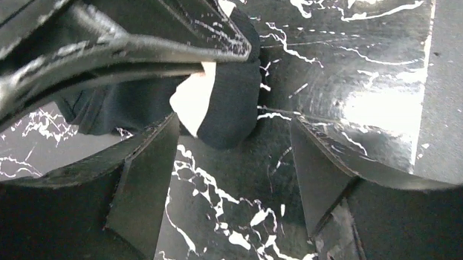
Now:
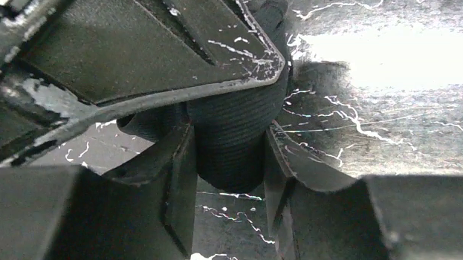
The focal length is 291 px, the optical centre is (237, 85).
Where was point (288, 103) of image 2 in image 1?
hidden
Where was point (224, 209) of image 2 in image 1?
hidden
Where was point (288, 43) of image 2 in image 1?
out of view
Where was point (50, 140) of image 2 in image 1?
moved
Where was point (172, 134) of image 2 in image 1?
on the gripper
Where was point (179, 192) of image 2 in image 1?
on the gripper
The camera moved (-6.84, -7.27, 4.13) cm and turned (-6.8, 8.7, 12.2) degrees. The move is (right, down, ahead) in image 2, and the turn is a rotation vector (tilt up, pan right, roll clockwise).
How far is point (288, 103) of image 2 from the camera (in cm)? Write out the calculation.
Match in image 1: hidden, so can't triangulate
Depth by eye ~ 15.8 cm
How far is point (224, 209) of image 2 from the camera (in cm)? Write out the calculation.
Match in image 1: hidden, so can't triangulate
Depth by eye ~ 16.9 cm
